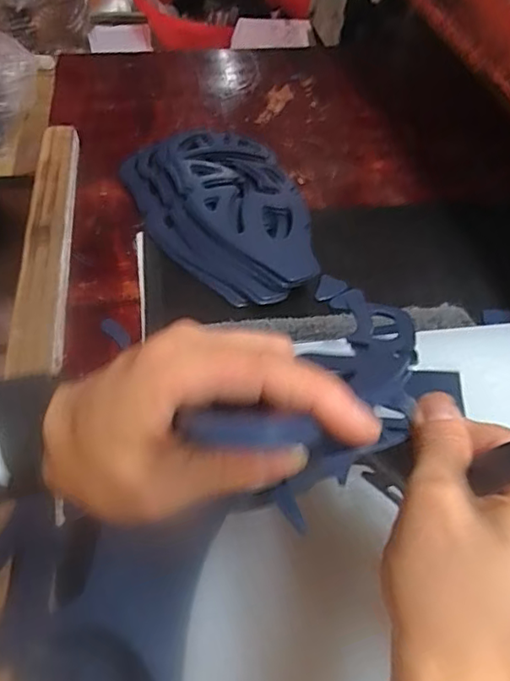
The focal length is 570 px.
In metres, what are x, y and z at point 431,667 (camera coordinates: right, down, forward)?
(0.052, 0.096, 0.186)

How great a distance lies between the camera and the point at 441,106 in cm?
72.3

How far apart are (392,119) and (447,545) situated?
613 mm

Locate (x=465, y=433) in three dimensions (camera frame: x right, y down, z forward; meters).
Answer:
(0.082, 0.035, 0.234)

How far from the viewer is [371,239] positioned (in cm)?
54.3

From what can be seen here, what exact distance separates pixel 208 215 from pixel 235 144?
127mm

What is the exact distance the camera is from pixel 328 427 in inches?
7.29

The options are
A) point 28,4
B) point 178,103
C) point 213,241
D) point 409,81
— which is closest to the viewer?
point 213,241

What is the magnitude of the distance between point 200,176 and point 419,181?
0.780ft

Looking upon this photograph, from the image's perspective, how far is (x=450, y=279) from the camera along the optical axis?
52.0 centimetres

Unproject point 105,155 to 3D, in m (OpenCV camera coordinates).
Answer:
(-0.165, -0.204, 0.604)

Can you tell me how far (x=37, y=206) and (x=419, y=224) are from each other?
14.36 inches

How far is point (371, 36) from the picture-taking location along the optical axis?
0.85 meters

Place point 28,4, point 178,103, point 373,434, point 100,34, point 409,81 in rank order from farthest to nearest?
point 100,34
point 28,4
point 409,81
point 178,103
point 373,434

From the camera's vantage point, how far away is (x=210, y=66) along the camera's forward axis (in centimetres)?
75.6

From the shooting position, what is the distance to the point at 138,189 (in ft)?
1.83

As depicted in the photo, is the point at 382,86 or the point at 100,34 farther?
the point at 100,34

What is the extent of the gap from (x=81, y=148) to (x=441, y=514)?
55.4 centimetres

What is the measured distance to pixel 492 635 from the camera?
0.18m

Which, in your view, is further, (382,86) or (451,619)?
(382,86)

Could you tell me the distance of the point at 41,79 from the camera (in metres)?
1.13

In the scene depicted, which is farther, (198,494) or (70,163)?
(70,163)

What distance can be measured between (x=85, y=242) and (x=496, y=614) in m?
0.45
